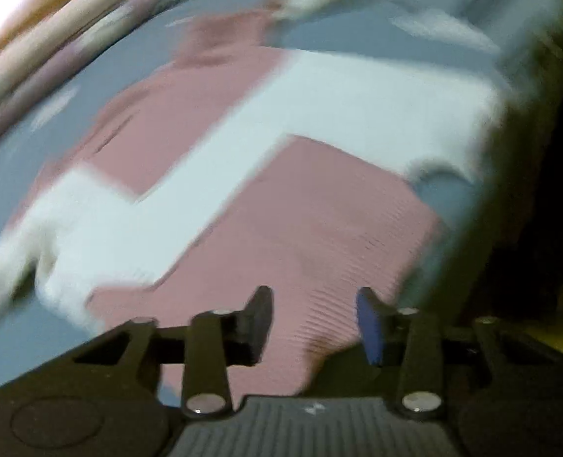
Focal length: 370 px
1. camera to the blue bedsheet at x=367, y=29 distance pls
That's 44.9 cm.
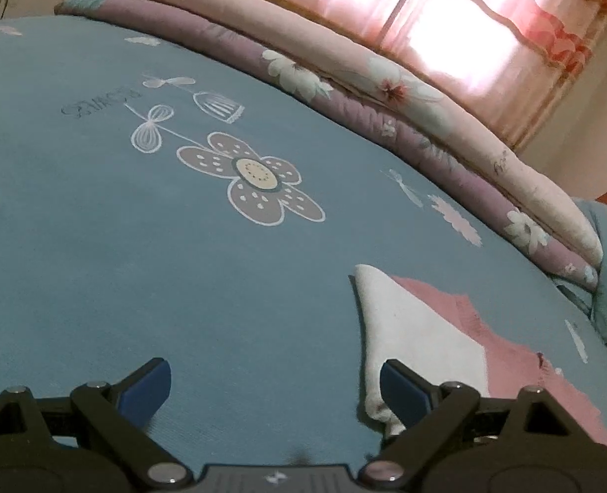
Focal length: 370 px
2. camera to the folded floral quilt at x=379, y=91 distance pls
That's 81.2 cm.
